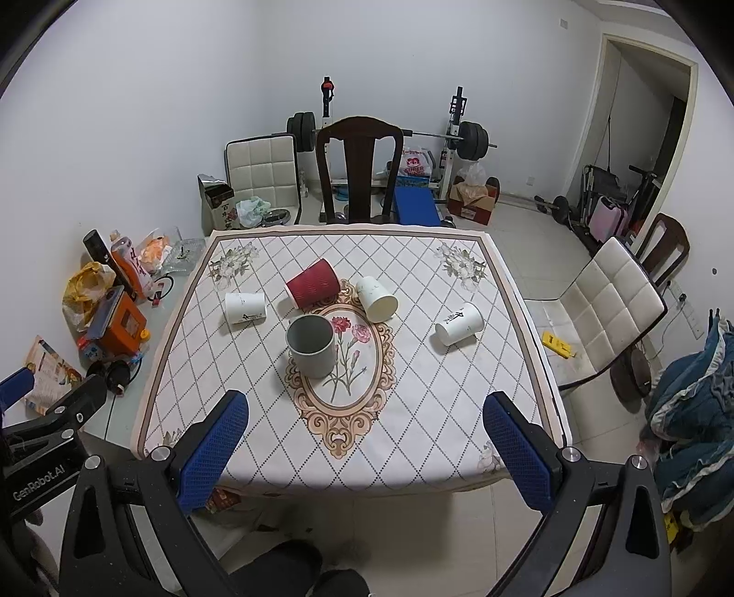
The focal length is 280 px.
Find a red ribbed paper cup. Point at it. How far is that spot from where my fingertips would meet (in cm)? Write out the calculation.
Where the fingertips would meet: pixel (367, 390), depth ~ 12.9 cm
Red ribbed paper cup: pixel (313, 290), depth ~ 60.3 cm
Ahead = object depth - fingertip depth = 60.3 - 12.9 = 47.4 cm
Right of the fingertips ~ -11.1 cm
Down from the fingertips ~ -8.4 cm
Total distance = sqrt(ahead**2 + right**2 + down**2) = sqrt(47.4**2 + (-11.1)**2 + (-8.4)**2) = 49.4 cm
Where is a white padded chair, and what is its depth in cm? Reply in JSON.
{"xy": [606, 303], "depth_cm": 81.3}
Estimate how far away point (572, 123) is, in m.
1.76
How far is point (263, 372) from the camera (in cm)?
53.2
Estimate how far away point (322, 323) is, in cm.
49.7
